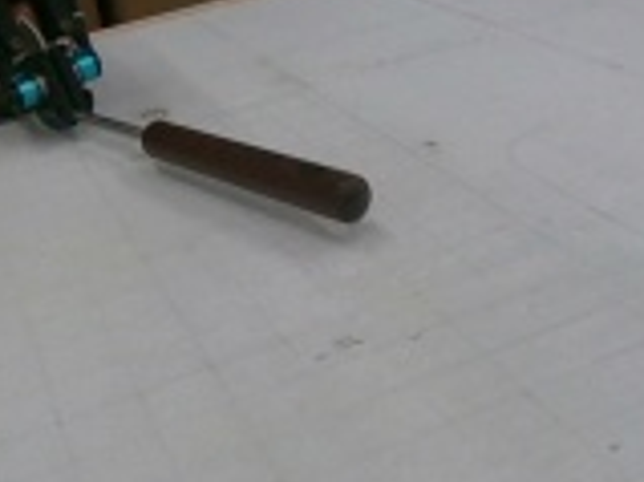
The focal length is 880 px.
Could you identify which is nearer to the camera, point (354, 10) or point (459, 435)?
point (459, 435)

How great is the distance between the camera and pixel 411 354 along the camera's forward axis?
0.848 ft

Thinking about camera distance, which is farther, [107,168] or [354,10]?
[354,10]

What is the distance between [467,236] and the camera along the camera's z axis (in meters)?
0.32

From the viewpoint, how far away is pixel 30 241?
1.161 feet

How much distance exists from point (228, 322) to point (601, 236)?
0.421ft

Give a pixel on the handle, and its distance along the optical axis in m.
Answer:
[253,168], 0.342 m

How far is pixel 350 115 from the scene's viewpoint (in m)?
0.43

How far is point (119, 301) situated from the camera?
30.3 centimetres

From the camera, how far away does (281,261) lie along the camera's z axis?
0.32 m

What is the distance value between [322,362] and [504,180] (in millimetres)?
129

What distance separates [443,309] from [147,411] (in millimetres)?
96

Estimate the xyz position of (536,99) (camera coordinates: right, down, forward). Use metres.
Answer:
(0.097, -0.064, 0.418)

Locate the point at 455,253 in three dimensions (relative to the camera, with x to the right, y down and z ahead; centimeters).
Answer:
(4.5, 0.5, 30.7)

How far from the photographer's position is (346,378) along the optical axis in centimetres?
25.3

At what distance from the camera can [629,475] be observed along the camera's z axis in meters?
0.21

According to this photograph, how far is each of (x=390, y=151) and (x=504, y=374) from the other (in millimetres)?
161

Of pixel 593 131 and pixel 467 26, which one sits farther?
pixel 467 26
